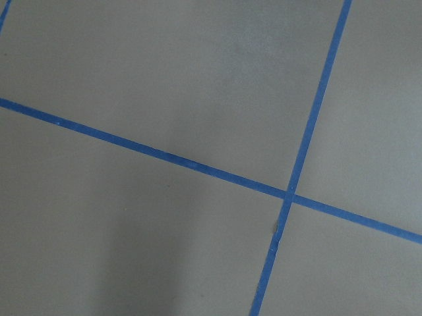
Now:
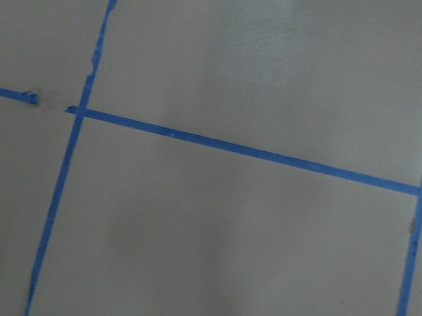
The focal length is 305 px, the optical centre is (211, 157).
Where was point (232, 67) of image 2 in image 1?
[125, 63]
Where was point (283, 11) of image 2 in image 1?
[180, 16]
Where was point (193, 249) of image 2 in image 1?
[67, 235]
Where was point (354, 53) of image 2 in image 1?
[241, 62]
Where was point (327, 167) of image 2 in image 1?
[204, 166]
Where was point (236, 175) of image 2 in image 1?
[117, 167]
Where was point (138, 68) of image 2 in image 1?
[33, 56]
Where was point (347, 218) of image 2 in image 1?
[218, 216]
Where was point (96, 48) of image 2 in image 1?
out of view
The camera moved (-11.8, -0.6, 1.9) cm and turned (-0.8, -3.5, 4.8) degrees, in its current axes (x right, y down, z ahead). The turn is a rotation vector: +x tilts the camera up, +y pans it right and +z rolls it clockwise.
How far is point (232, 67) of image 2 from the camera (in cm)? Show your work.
Same point in image 1: (125, 63)
Lens distortion: small
Without the rotation = (125, 63) rotated by (0.8, 3.5, -4.8) degrees = (137, 67)
Parallax in x = 137 - 232 = -95 px
Pixels from centre = 137 - 211 = -74 px
Depth = (focal length * move right - pixels from centre * move ahead) / parallax = (305 * (-11.8) - (-74) * 1.9) / (-95) = (-3599 - (-140.6)) / (-95) = -3458.4 / (-95) = 36.4 cm
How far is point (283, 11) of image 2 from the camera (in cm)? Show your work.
Same point in image 1: (180, 16)
Lens distortion: small
Without the rotation = (180, 16) rotated by (0.8, 3.5, -4.8) degrees = (187, 14)
Parallax in x = 187 - 283 = -96 px
Pixels from centre = 187 - 211 = -24 px
Depth = (focal length * move right - pixels from centre * move ahead) / parallax = (305 * (-11.8) - (-24) * 1.9) / (-96) = (-3599 - (-45.6)) / (-96) = -3553.4 / (-96) = 37.0 cm
